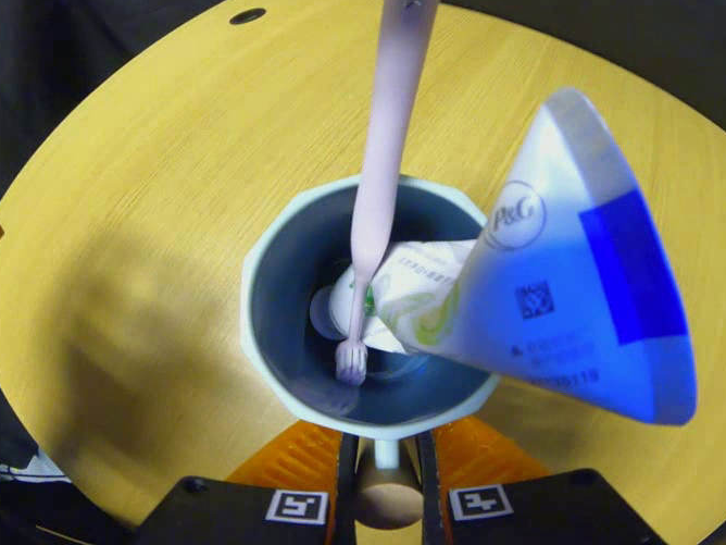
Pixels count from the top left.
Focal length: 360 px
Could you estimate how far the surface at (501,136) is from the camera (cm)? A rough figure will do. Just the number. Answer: 25
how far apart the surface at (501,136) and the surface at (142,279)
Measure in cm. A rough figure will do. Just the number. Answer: 32
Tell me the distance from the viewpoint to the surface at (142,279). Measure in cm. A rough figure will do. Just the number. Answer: 25
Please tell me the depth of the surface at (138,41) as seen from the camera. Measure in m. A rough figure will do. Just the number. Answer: 0.45
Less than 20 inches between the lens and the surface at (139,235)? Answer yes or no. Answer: yes
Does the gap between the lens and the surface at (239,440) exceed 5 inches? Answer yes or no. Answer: yes
